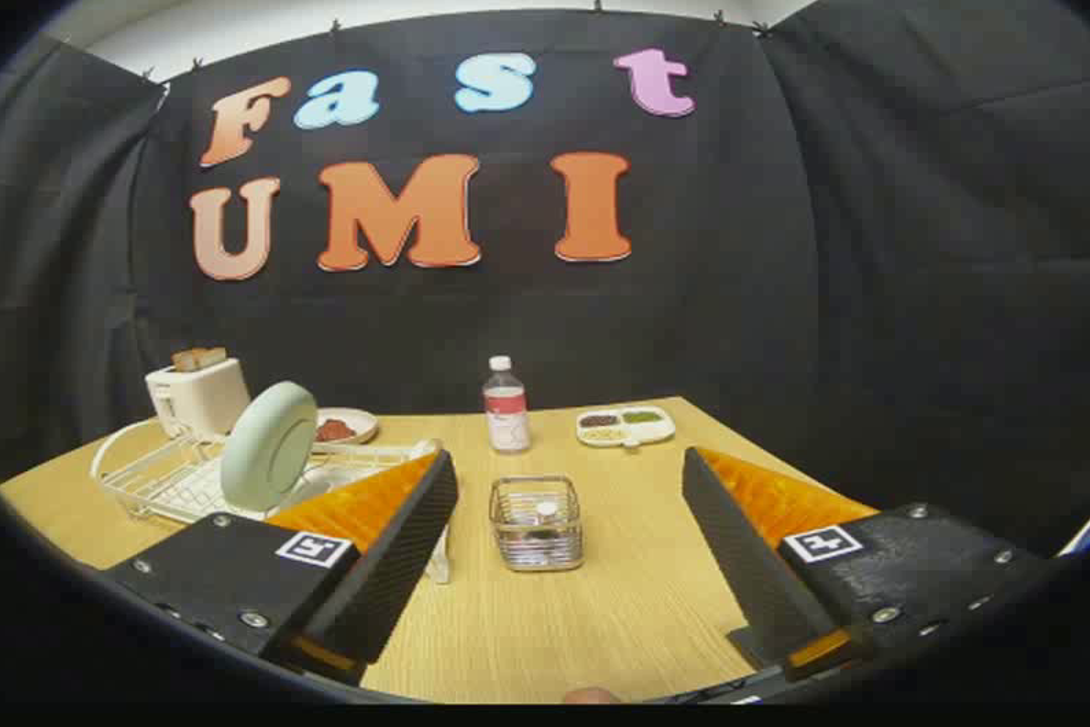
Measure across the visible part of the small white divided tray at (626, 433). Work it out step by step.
True size ≈ 16.9 cm
Edges: (575, 425), (674, 425)
Size in the image = 674 - 575 = 99 px
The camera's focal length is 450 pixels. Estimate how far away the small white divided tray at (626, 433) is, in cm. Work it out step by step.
Distance from the camera = focal length · true size / size in the image = 450 · 16.9 / 99 = 76.8 cm
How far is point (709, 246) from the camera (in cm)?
90.1
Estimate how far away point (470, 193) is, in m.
0.848
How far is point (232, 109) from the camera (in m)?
0.790
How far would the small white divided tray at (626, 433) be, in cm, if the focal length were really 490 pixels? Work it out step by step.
Distance from the camera = focal length · true size / size in the image = 490 · 16.9 / 99 = 83.6 cm
